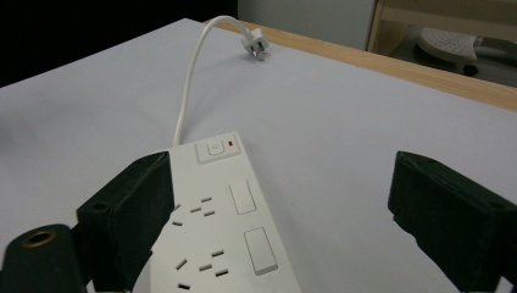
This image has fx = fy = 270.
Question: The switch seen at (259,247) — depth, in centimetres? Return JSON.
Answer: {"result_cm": 16.9}

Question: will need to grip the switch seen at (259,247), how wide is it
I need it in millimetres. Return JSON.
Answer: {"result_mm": 13}

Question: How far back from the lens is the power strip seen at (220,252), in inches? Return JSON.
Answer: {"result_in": 6.7}

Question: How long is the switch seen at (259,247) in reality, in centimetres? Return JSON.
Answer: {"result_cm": 2.8}

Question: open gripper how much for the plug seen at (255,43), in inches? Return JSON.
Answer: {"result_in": 1.4}

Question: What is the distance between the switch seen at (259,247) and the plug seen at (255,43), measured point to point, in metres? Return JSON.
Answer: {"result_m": 0.311}

